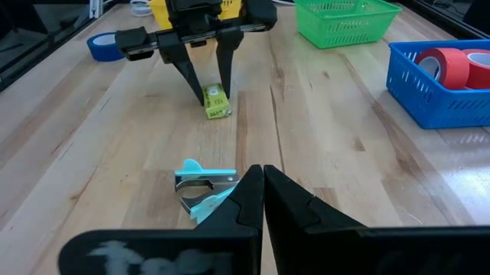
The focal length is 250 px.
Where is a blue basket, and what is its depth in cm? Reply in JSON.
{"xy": [441, 108], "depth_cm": 24.3}
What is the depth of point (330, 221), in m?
0.06
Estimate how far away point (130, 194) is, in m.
0.21
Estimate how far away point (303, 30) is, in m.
0.46
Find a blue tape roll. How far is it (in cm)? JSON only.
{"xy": [101, 44], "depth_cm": 38.9}
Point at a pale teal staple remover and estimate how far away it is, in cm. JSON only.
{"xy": [220, 179], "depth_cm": 20.7}
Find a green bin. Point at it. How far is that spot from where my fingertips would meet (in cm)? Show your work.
Where the fingertips would meet: pixel (267, 179), depth ≈ 10.9 cm
Green bin: pixel (338, 22), depth ≈ 39.1 cm
Forward = object depth − fingertip depth = 39.1 − 10.9 = 28.2 cm
Right of the fingertips ≈ 13.9 cm
Down from the fingertips ≈ -19.9 cm
Straight-line distance = √(forward² + right² + down²) = √(28.2² + 13.9² + (-19.9)²) = 37.2 cm
